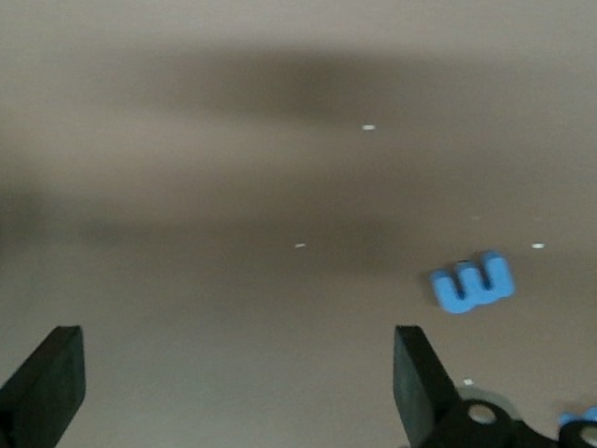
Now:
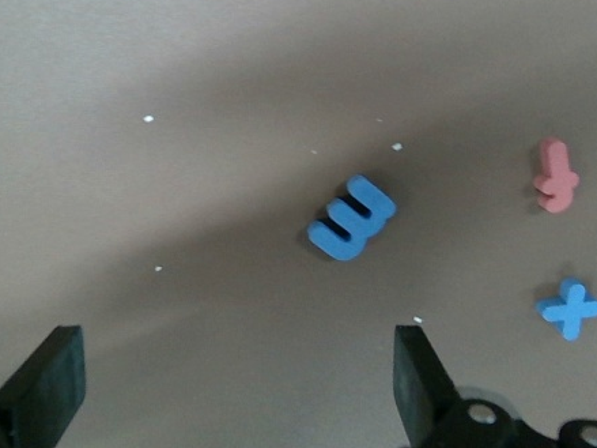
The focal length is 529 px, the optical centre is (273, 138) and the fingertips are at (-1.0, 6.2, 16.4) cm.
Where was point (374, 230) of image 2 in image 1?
[486, 301]
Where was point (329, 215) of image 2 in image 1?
[458, 272]
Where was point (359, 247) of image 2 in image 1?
[467, 307]
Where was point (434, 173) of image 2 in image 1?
[553, 280]
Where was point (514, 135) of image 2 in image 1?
out of view
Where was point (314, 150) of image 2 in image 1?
[475, 217]
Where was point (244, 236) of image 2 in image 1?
[383, 254]
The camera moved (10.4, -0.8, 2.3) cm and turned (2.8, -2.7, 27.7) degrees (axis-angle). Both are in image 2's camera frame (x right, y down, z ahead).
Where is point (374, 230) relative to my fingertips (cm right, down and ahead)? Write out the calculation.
In image 1: (486, 301)
Lens distortion: small
Corrected for the turn = (486, 301) rotated by (-2.8, 2.7, -27.7) degrees = (577, 204)
Shift in x = 577 - 374 = 203 px
Pixels from centre = 577 - 273 = 304 px
Depth = (focal length · move right - pixels from centre · move ahead) / shift = (529 · 10.4 - 304 · 2.3) / 203 = (5501.6 - 699.2) / 203 = 4802.4 / 203 = 23.7 cm
Right of the camera = (x - centre x) · depth / focal length = (374 - 273) · 23.7 / 529 = 4.5 cm
Down from the camera = (y - centre y) · depth / focal length = (230 - 138) · 23.7 / 529 = 4.1 cm
Offset = (right, down, depth) - fingertips = (4.5, 4.1, 23.7) - (-1.0, 6.2, 16.4) = (5.5, -2.1, 7.3) cm
Between the fingers? no
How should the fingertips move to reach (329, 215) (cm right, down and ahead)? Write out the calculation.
In image 1: (458, 272)
Lens distortion: small
Corrected for the turn = (458, 272) rotated by (-2.8, 2.7, -27.7) degrees = (536, 191)
Shift in x = 536 - 329 = 207 px
Pixels from centre = 536 - 273 = 263 px
Depth = (focal length · move right - pixels from centre · move ahead) / shift = (529 · 10.4 - 263 · 2.3) / 207 = (5501.6 - 604.9) / 207 = 4896.7 / 207 = 23.7 cm
Right of the camera = (x - centre x) · depth / focal length = (329 - 273) · 23.7 / 529 = 2.5 cm
Down from the camera = (y - centre y) · depth / focal length = (215 - 138) · 23.7 / 529 = 3.4 cm
Offset = (right, down, depth) - fingertips = (2.5, 3.4, 23.7) - (-1.0, 6.2, 16.4) = (3.5, -2.8, 7.3) cm
Between the fingers? no
